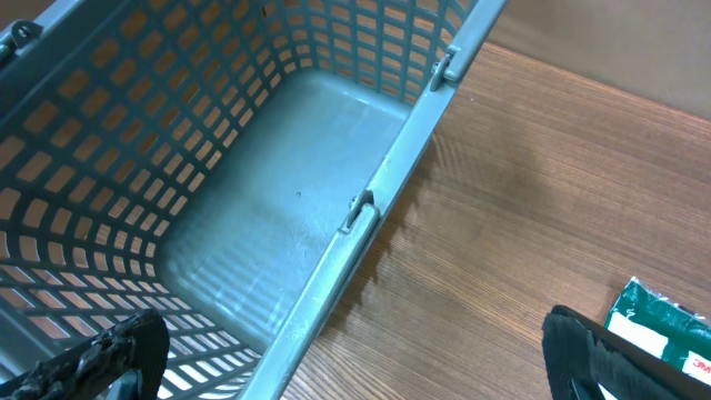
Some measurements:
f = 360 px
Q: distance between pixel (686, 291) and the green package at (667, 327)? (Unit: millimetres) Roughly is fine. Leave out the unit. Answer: 60
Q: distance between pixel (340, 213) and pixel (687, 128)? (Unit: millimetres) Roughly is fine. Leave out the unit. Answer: 483
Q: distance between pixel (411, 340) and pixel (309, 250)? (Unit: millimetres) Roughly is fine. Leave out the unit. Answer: 160
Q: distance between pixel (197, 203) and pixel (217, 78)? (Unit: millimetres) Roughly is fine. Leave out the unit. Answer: 157
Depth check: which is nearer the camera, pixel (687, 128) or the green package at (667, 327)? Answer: green package at (667, 327)
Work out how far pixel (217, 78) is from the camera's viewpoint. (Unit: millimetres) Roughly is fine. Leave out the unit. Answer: 414
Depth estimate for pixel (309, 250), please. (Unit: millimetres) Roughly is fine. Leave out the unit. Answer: 437
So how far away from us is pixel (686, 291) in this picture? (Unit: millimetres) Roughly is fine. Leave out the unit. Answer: 410
